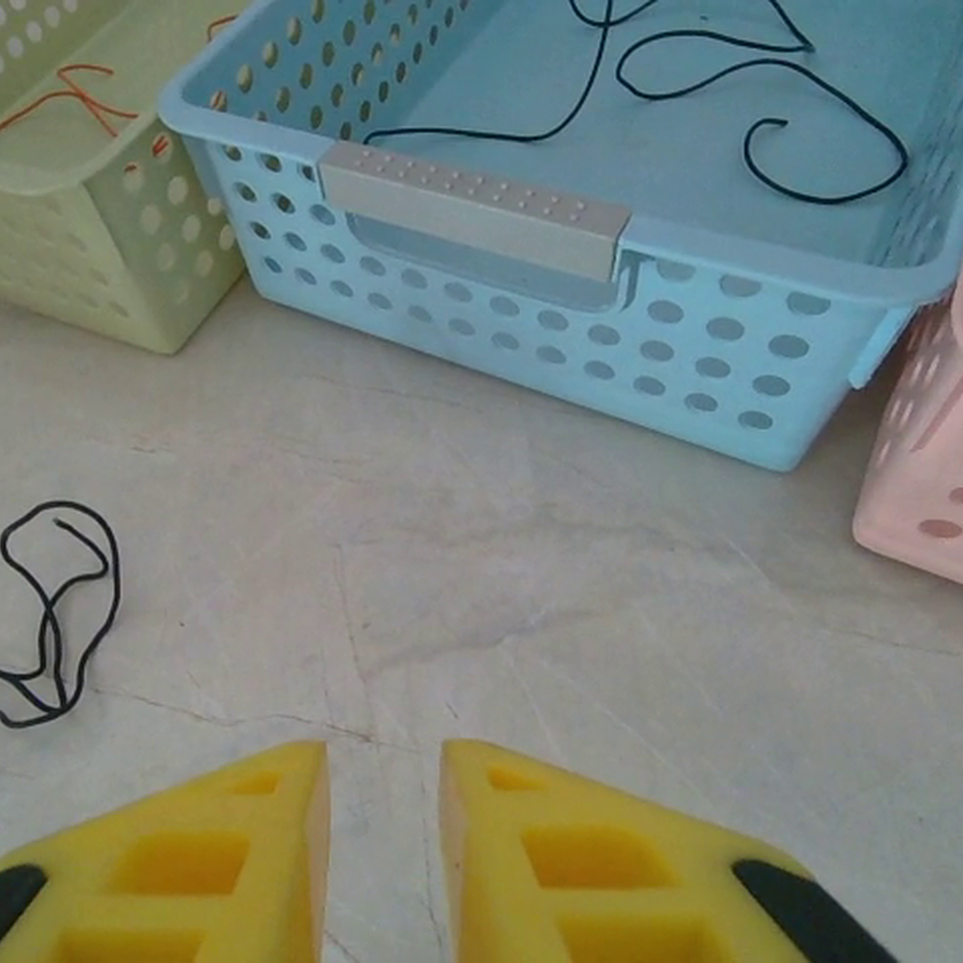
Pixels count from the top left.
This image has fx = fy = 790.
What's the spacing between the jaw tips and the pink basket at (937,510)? 16.0cm.
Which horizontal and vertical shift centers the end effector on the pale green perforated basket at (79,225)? Left: 9.0cm, up: 3.8cm.
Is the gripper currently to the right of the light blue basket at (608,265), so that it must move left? No.
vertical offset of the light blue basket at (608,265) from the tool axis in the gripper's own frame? Up: 3.8cm.
